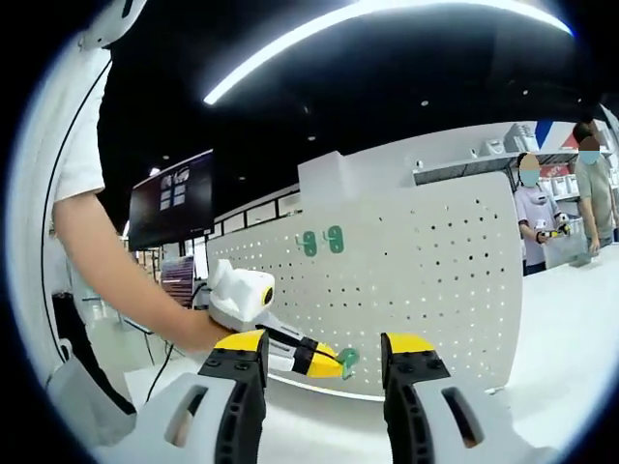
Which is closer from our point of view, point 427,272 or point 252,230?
point 427,272

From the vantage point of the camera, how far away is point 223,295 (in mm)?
203

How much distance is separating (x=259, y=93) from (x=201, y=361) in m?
2.443

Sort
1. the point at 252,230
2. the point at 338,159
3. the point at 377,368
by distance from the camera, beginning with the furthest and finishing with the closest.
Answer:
the point at 338,159
the point at 252,230
the point at 377,368

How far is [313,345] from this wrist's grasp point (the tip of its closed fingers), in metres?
0.139

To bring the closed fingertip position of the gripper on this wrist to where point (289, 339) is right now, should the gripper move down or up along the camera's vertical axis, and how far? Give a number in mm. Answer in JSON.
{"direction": "down", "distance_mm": 75}

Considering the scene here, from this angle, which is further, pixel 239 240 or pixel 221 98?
pixel 221 98

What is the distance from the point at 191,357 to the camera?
495mm

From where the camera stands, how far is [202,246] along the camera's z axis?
5.439 meters

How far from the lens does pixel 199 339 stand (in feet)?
0.647

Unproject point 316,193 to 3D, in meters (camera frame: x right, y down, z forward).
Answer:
(-0.046, -0.662, 3.043)

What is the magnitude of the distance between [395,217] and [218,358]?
28.4 cm

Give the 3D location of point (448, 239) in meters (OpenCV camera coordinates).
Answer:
(0.182, 0.002, 0.251)

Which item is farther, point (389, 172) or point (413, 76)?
point (389, 172)

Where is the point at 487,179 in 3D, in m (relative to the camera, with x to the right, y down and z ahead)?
(0.247, -0.086, 0.217)

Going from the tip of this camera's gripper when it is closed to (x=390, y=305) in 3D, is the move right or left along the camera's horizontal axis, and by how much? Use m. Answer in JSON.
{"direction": "right", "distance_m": 0.097}

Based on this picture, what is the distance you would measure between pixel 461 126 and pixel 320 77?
2.103m

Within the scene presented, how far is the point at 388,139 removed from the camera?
8.957 feet

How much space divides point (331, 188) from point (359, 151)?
77.2 centimetres

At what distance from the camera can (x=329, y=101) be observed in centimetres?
205.1

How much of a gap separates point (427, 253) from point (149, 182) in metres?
1.139

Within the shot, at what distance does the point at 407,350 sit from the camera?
80 mm

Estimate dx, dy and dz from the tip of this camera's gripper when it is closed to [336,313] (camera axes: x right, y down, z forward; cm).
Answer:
(1.7, 7.6, 20.9)

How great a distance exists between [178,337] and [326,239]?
27.5cm

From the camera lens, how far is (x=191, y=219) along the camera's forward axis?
675 mm

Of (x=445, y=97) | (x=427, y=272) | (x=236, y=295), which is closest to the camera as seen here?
(x=236, y=295)

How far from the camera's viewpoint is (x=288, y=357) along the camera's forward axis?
200 mm
